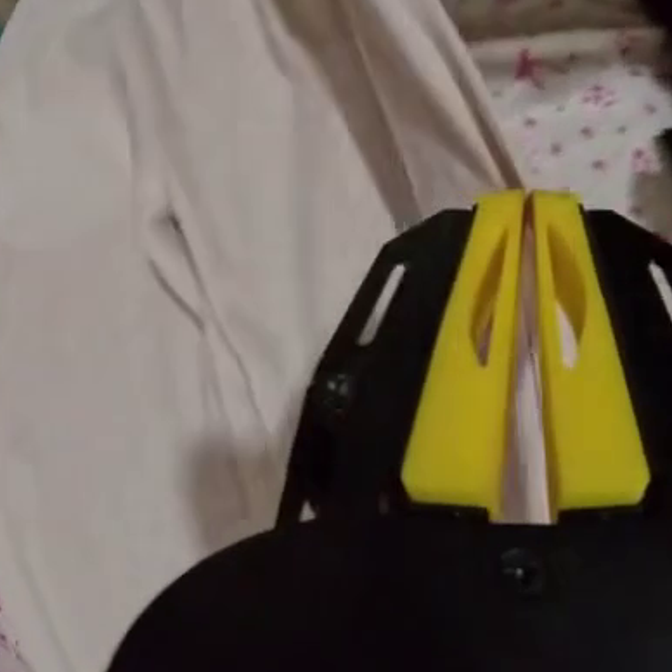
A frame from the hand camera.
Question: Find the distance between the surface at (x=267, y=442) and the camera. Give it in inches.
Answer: 14.1 inches

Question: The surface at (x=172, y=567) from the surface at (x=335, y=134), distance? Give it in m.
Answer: 0.363 meters

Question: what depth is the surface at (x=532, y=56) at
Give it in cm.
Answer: 33.2 centimeters

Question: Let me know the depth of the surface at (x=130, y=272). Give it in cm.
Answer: 40.2 centimeters

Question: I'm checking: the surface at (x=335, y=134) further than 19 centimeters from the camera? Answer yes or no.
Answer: Yes

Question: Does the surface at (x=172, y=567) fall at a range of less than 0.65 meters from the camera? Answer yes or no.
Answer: Yes

